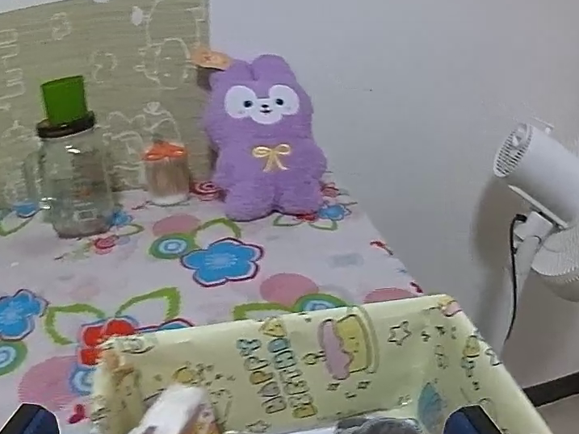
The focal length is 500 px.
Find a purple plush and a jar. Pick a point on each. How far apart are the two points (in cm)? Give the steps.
Purple plush: at (269, 169), depth ~ 56.6 cm
Jar: at (67, 177), depth ~ 53.6 cm
Difference across the image ~ 23.1 cm
Depth difference = 56.6 - 53.6 = 3.0 cm
Total distance = sqrt(difference across the image**2 + depth difference**2) = sqrt(23.1**2 + 3.0**2) = 23.3 cm
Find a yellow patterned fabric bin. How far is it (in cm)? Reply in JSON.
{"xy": [413, 359], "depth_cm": 28.2}
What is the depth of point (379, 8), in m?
0.616
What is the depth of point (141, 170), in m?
0.694
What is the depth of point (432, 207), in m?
0.794
